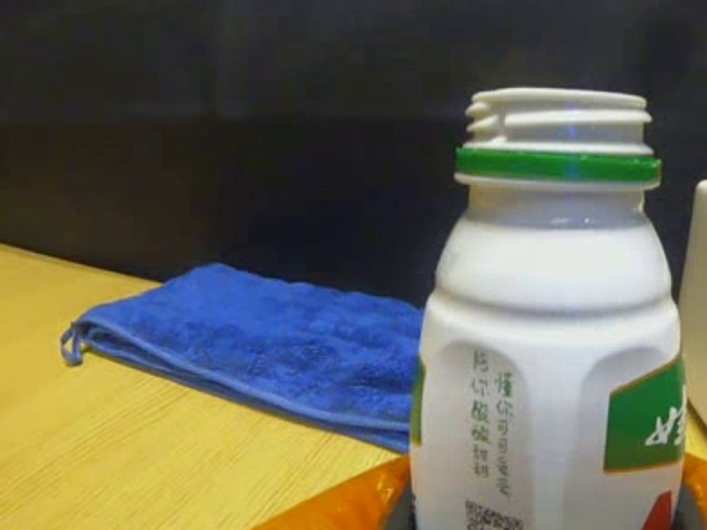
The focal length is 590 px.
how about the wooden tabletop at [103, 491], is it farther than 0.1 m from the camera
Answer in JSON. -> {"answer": true}
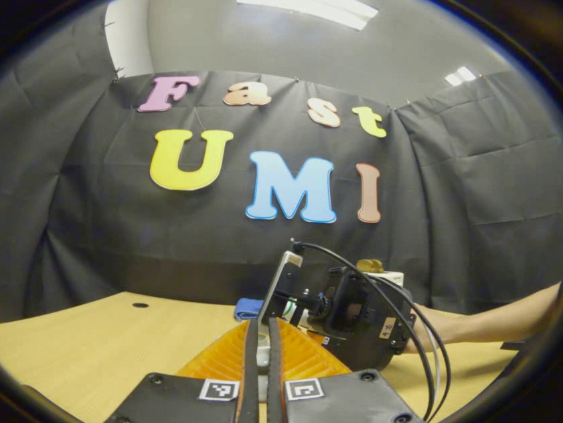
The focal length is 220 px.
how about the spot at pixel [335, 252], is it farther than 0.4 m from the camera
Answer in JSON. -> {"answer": true}
